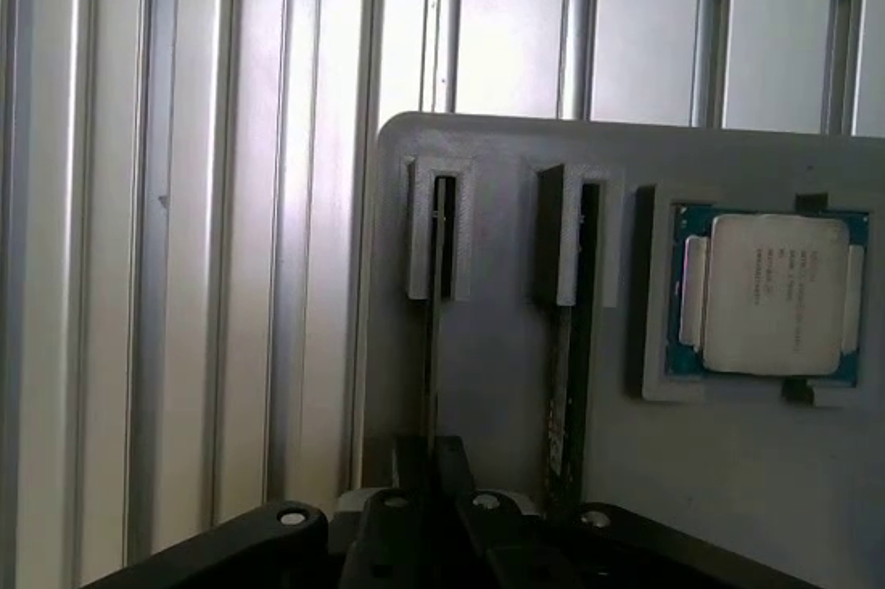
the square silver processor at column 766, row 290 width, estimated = 3.9 cm
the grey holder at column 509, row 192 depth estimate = 17.6 cm
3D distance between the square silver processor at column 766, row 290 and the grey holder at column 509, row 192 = 7.2 cm
